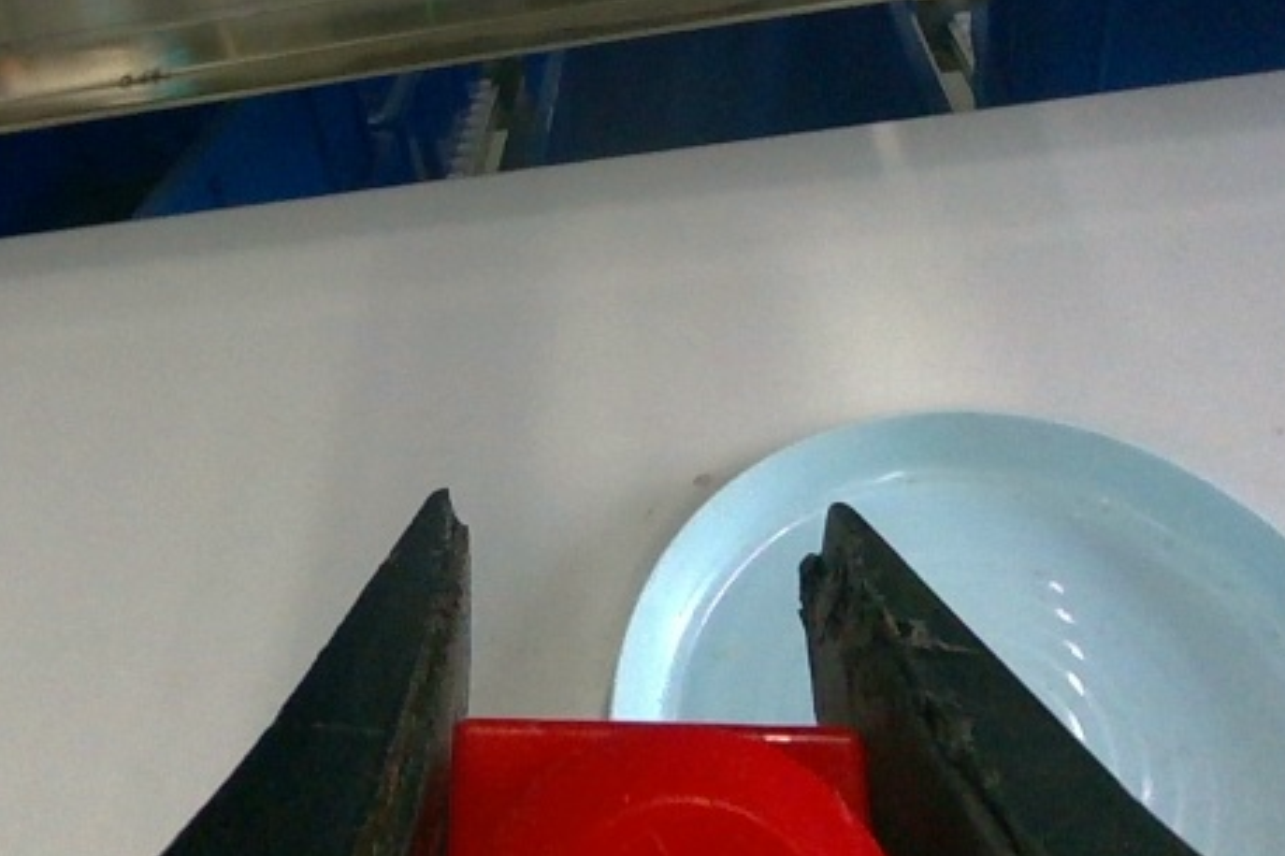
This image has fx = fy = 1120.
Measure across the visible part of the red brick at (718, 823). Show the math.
Actual size ≈ 2.8 cm
Edge pixels: (450, 823), (868, 823)
Apparent size = 868 - 450 = 418 px
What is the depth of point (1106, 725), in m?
0.27
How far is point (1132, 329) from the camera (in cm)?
36.3
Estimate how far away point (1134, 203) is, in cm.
40.4
